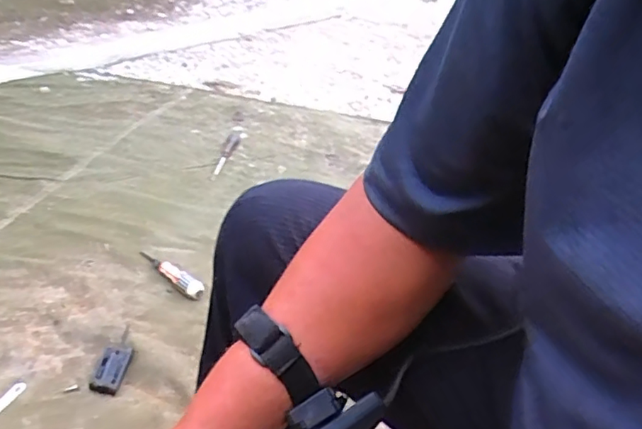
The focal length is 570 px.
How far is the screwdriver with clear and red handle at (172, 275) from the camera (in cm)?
113.0
